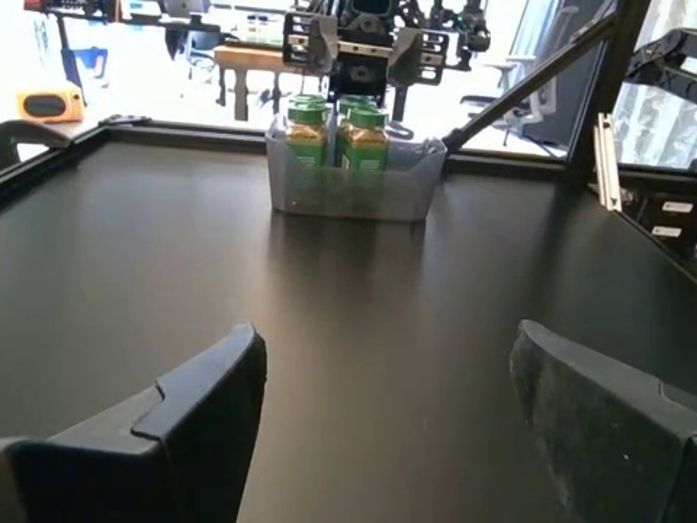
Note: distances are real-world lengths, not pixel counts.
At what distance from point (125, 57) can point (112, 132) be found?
3046 millimetres

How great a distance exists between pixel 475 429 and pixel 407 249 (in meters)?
0.27

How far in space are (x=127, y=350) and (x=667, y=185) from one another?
851mm

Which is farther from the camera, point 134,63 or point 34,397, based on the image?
point 134,63

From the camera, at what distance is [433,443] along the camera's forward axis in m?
0.31

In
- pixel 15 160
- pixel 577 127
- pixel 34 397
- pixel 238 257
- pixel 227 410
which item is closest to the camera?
pixel 227 410

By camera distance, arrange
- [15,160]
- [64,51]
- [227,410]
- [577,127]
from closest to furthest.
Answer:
[227,410] → [15,160] → [577,127] → [64,51]

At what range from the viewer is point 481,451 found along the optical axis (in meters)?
0.31

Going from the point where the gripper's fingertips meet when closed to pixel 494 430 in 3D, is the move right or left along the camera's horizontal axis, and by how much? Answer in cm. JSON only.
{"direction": "right", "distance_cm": 9.4}

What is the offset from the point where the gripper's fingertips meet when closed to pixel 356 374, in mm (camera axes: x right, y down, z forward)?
(-3, 68, 258)

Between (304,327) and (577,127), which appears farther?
(577,127)

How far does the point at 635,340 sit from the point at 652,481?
17.47 inches

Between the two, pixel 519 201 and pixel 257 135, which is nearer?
pixel 519 201

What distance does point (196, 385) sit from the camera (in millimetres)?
74

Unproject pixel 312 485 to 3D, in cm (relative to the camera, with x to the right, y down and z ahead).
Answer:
(-2.1, 13.5, 27.9)

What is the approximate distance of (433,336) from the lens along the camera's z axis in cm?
41.9

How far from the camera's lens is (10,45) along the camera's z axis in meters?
3.37

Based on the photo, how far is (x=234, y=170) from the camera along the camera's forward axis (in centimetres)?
75.1

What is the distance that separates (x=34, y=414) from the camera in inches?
12.13

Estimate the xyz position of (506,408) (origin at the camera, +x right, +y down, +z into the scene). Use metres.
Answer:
(0.117, 0.110, 0.349)

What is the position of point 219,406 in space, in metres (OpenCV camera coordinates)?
(-0.021, 0.023, 0.075)

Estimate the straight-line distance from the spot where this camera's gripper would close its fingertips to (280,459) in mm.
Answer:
218

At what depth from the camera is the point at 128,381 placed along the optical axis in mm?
341

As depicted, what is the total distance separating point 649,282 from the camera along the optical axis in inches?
21.71

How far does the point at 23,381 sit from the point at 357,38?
0.45 meters

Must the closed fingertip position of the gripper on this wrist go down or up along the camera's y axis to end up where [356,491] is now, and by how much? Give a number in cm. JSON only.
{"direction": "down", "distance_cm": 11.7}

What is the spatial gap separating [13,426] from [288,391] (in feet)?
0.59
